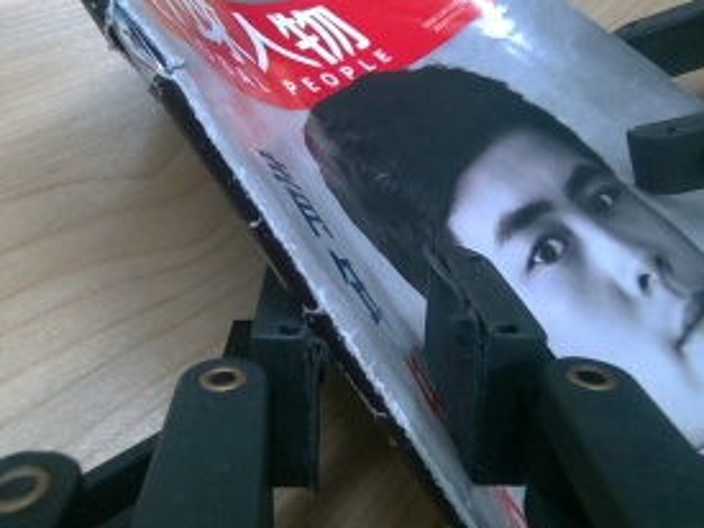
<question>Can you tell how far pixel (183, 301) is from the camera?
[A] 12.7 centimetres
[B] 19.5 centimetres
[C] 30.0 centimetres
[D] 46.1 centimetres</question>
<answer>[A] 12.7 centimetres</answer>
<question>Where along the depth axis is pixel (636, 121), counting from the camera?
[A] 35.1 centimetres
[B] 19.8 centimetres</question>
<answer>[B] 19.8 centimetres</answer>
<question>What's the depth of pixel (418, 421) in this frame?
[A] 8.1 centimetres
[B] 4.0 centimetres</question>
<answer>[A] 8.1 centimetres</answer>
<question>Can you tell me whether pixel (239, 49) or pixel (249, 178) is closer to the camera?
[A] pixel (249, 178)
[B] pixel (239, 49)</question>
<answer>[A] pixel (249, 178)</answer>
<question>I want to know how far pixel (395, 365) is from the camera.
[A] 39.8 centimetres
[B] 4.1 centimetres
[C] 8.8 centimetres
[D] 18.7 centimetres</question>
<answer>[C] 8.8 centimetres</answer>
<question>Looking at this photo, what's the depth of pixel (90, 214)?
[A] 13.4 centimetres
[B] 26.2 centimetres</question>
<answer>[A] 13.4 centimetres</answer>
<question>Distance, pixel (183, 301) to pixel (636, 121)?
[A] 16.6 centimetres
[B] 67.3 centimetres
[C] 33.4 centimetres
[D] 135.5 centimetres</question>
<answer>[A] 16.6 centimetres</answer>
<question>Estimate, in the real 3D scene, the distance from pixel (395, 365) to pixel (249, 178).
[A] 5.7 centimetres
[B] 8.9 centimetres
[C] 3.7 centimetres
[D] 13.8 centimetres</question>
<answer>[C] 3.7 centimetres</answer>
